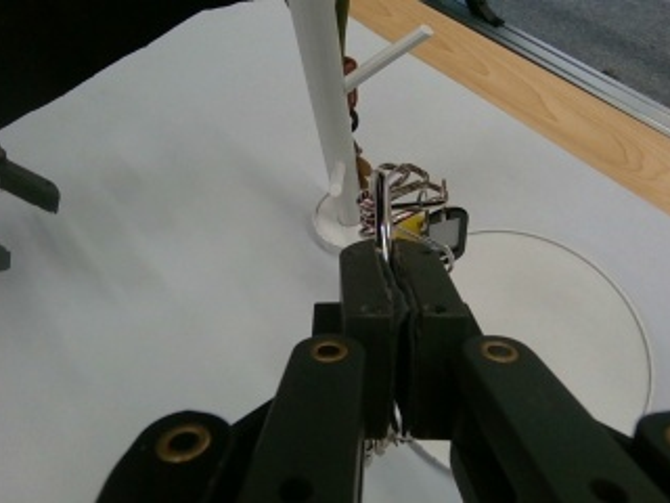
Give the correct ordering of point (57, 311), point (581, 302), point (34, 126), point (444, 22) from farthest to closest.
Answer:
1. point (444, 22)
2. point (34, 126)
3. point (57, 311)
4. point (581, 302)

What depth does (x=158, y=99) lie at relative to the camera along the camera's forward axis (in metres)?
0.46

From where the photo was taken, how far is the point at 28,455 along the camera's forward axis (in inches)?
12.18

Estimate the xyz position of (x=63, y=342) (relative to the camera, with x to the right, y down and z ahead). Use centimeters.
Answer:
(-20.4, 6.9, 34.6)

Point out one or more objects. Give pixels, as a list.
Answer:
- metal key ring (382, 225)

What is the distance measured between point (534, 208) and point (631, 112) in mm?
1101

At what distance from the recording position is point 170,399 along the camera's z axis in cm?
31.4

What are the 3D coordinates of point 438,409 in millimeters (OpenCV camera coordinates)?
(18, 28, 80)

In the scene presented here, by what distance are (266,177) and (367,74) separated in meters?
0.18

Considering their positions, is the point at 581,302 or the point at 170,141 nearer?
the point at 581,302

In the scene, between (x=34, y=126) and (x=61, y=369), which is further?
(x=34, y=126)

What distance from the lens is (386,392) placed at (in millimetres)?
79

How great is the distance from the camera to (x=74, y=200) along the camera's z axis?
0.41 m

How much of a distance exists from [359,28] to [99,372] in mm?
405

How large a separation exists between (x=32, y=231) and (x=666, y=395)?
1.627ft

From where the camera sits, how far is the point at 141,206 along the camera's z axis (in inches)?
15.72

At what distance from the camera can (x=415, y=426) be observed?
0.08 metres

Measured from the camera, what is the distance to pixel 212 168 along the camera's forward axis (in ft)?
1.34
